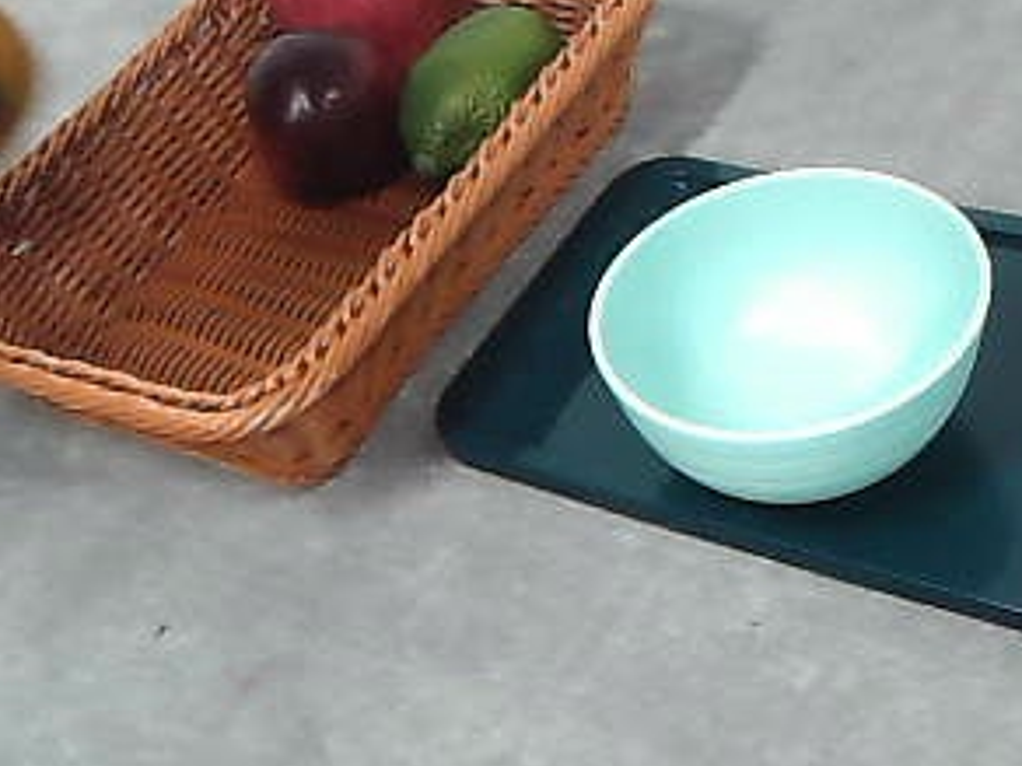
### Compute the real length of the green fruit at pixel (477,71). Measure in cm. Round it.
7 centimetres

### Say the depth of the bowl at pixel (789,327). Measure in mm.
521 millimetres

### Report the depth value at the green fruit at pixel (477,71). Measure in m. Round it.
0.58 metres

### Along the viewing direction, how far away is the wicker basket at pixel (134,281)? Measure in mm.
622 millimetres

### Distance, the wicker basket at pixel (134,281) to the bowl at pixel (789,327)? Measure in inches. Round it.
11 inches

